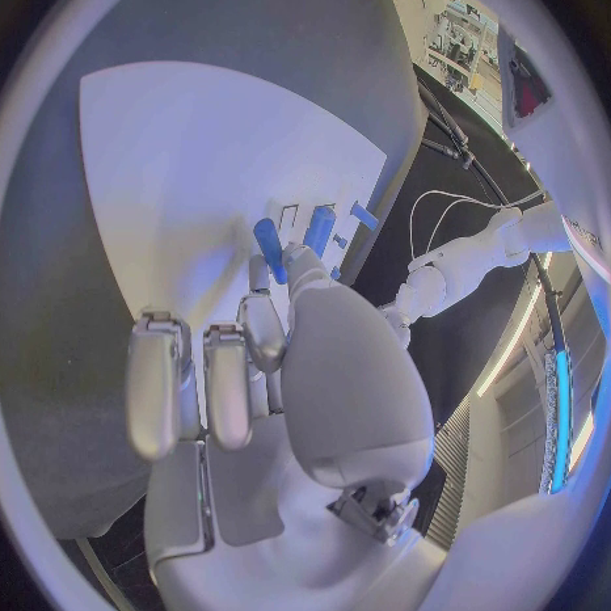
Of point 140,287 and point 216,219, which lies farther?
point 216,219

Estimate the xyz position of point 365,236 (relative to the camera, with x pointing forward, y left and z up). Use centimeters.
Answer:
(49.2, -17.7, 16.2)

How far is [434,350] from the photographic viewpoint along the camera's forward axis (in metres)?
0.829

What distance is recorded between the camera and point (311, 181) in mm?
152

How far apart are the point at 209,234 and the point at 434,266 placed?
1.368ft

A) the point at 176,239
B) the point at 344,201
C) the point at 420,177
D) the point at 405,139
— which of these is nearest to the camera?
the point at 176,239

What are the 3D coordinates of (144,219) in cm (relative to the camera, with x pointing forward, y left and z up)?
(5.9, 7.6, 3.3)

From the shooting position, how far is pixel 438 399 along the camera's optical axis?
2.774ft

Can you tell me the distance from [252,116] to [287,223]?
0.246 ft

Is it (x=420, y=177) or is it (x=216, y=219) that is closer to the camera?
(x=216, y=219)

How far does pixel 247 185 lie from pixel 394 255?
0.751 m

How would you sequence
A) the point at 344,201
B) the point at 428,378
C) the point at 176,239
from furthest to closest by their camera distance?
the point at 428,378, the point at 344,201, the point at 176,239

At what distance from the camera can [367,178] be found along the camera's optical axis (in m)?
0.254

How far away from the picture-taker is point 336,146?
149 millimetres

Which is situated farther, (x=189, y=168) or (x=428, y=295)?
(x=428, y=295)

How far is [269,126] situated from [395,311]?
35.6cm

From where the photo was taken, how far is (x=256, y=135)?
85mm

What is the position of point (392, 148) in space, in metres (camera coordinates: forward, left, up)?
(0.278, -0.178, 0.250)

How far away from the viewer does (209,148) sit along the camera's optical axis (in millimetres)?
68

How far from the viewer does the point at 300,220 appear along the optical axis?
5.95 inches

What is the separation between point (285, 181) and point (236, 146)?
0.052 metres

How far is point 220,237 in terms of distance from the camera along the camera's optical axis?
10.7 centimetres
